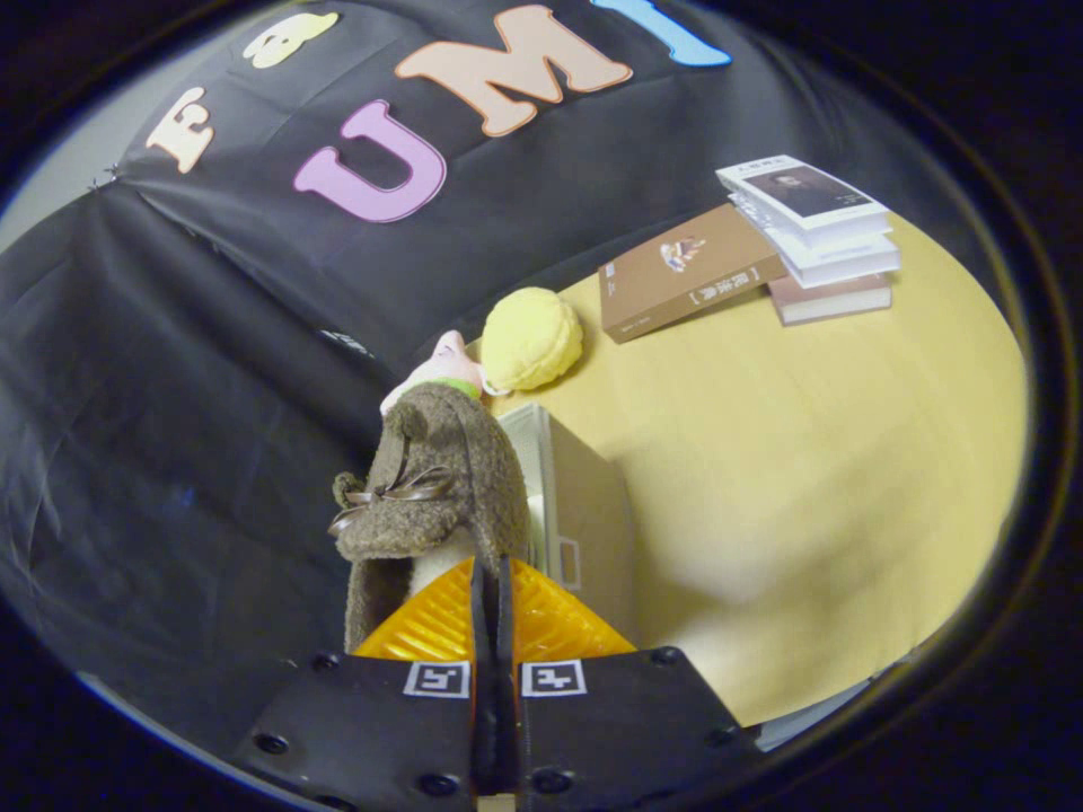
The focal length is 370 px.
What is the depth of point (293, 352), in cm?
85.8
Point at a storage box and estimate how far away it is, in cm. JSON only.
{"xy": [580, 511], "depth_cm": 25.7}
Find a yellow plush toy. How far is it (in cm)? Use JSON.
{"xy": [529, 331], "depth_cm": 49.3}
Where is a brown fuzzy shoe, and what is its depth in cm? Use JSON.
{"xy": [445, 477], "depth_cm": 15.6}
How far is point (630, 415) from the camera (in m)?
0.43
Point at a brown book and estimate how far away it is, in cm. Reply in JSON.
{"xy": [710, 257], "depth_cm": 37.9}
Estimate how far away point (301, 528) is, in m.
0.66
